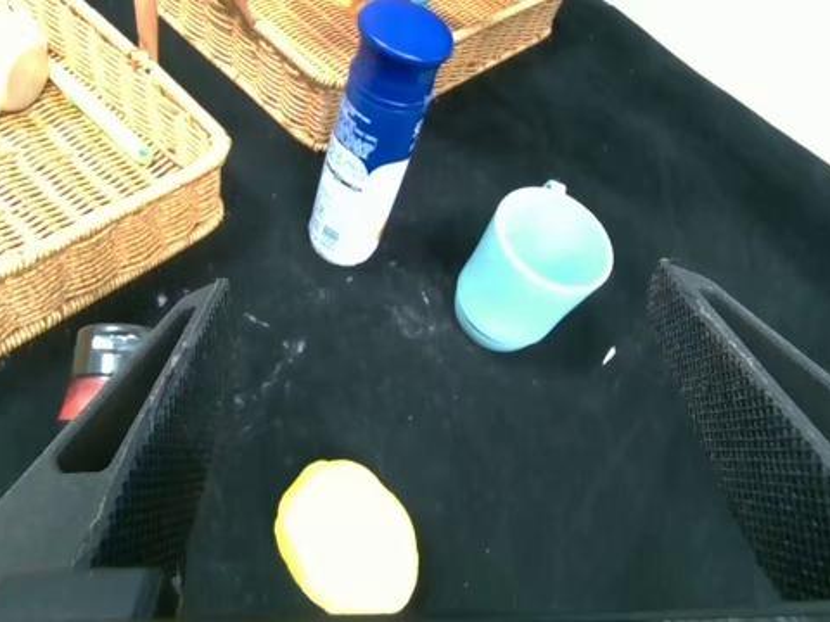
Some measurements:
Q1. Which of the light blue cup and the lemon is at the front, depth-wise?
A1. The lemon.

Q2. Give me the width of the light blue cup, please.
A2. 70 millimeters.

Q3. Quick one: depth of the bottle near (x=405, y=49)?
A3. 264 millimeters.

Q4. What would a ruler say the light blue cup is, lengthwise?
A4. 113 millimeters.

